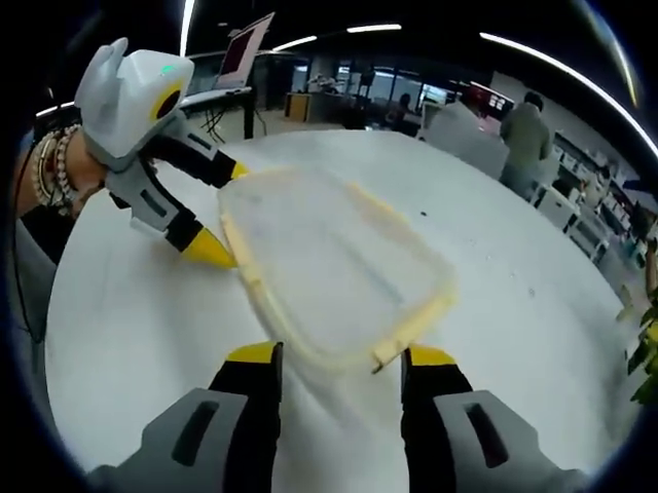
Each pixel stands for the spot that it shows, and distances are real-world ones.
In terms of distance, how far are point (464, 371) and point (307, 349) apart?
0.130 m

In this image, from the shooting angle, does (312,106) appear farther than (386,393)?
Yes

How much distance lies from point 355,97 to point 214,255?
507.6 cm

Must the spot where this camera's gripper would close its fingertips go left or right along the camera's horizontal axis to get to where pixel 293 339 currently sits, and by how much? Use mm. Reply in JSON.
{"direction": "left", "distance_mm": 41}

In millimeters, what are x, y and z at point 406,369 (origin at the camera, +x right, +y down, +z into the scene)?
(30, 52, 82)

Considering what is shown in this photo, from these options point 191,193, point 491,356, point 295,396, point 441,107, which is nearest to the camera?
point 295,396

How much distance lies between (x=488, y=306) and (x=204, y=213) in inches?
14.48

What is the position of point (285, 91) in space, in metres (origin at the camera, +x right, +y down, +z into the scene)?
(-1.274, -3.866, 4.160)

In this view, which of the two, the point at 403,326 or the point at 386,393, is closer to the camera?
the point at 386,393

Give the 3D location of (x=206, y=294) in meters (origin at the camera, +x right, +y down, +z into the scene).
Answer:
(-0.116, 0.039, 0.164)

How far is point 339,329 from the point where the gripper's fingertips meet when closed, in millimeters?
20

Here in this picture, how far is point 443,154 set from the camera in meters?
0.736

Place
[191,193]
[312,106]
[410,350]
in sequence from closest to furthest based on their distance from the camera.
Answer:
[410,350] → [191,193] → [312,106]

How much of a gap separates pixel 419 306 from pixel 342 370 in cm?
8.1

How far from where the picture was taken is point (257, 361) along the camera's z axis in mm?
83

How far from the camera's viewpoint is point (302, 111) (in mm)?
4217

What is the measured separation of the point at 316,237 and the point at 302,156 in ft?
0.984

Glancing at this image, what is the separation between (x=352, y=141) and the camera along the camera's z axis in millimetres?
602

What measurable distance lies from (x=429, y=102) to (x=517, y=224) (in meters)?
2.049

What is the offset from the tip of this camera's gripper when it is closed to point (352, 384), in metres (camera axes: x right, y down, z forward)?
(-0.001, 0.038, 0.002)

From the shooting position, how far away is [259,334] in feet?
0.486

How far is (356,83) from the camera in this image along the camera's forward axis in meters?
3.726

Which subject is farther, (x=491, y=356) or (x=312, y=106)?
(x=312, y=106)

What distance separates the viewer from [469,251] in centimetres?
26.3

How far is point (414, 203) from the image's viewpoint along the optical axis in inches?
13.24

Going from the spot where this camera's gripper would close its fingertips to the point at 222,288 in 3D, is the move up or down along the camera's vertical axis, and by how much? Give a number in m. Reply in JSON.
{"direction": "up", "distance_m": 0.022}

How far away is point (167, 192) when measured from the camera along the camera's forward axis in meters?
0.119
